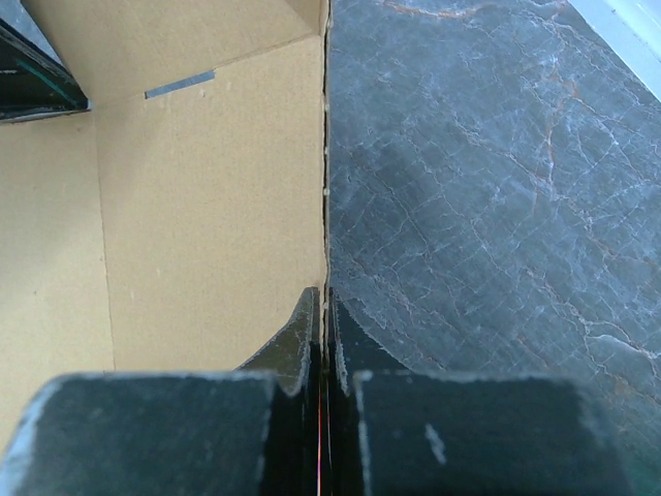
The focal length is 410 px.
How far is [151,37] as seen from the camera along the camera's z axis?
0.693ft

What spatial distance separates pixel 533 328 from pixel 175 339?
22.9cm

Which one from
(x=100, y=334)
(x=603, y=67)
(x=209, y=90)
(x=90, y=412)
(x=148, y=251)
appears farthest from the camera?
(x=603, y=67)

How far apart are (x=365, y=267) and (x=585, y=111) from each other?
0.638ft

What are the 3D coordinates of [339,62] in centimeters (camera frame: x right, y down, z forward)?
(0.9, -15.3, 33.1)

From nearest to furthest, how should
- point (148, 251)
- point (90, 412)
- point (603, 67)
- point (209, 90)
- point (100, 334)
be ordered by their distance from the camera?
point (90, 412) → point (209, 90) → point (148, 251) → point (100, 334) → point (603, 67)

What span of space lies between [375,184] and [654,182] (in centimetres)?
18.8

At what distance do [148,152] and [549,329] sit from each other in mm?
279

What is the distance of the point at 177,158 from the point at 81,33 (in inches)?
3.16

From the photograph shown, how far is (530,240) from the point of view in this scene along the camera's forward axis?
0.906 feet

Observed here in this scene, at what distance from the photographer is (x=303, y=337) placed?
0.098 metres

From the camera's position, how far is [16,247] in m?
0.296

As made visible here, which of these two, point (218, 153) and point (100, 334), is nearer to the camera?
point (218, 153)

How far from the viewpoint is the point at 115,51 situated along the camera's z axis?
0.221 metres

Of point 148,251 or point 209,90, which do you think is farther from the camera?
point 148,251

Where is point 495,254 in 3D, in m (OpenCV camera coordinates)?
(0.115, 0.004, 0.278)

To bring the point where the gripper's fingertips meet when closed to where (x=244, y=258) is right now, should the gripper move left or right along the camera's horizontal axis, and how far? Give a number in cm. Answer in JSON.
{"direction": "left", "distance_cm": 4.3}

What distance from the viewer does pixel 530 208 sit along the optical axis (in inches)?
11.04

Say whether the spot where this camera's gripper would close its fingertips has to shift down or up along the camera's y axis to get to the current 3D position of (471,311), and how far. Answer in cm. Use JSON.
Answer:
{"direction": "down", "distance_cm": 2.4}

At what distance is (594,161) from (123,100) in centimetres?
31.5

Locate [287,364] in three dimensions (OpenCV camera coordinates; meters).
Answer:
(-0.008, 0.023, 0.082)

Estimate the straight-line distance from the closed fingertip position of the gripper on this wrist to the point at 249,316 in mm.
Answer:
84

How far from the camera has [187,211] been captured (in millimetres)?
234

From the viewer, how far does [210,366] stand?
0.774 feet

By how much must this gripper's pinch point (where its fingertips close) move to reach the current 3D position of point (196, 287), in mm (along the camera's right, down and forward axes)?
(-75, 5, 86)

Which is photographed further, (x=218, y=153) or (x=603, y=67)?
(x=603, y=67)

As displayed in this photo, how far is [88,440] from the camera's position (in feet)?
0.101
